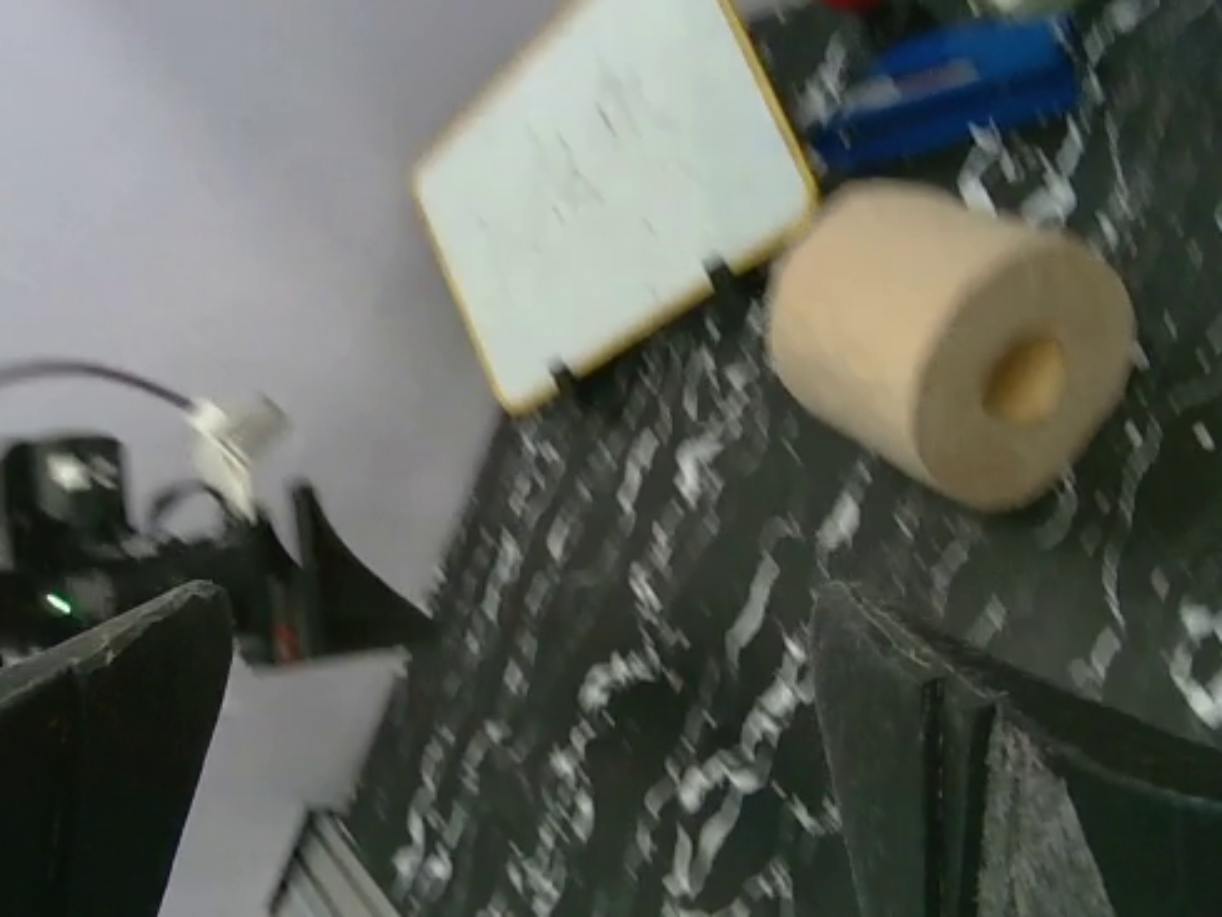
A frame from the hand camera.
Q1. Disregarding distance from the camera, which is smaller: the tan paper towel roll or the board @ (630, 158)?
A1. The tan paper towel roll.

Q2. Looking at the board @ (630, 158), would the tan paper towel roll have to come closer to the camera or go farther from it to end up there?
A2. Farther.

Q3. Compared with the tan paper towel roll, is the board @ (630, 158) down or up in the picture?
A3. Up.

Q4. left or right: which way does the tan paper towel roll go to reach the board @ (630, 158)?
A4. Left.

